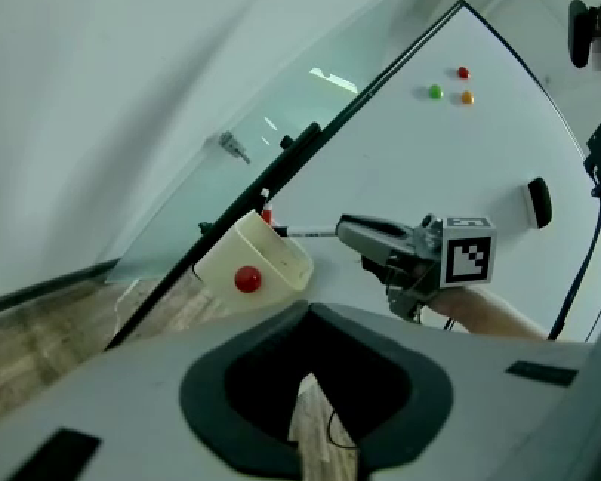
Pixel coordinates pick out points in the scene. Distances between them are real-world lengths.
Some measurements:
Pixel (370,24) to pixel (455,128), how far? My estimate is 122.0 centimeters.
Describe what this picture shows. A wrist or gripper camera view shows a tilted whiteboard with small coloured magnets, an eraser and a cream container, while a hand-held gripper with a square marker holds a pen near the container.
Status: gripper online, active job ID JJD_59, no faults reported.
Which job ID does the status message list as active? JJD_59
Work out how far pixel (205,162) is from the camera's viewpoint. I'd say 95.9 centimeters.
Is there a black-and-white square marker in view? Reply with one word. Yes
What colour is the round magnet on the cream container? The round magnet on the container is red.
